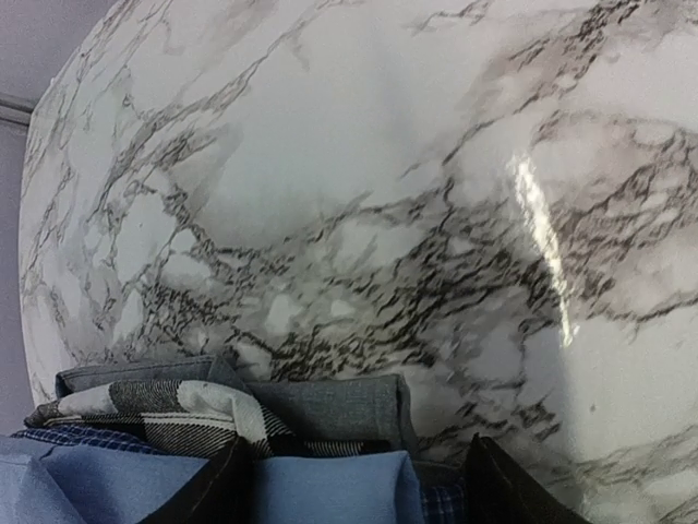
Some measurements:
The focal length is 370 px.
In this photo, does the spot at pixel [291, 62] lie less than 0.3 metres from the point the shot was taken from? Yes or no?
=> yes
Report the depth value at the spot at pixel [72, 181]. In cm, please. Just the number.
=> 21.1
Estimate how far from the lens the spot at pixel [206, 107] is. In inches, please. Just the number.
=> 5.8
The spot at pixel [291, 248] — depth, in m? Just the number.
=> 0.124
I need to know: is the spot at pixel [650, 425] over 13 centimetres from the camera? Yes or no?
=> no
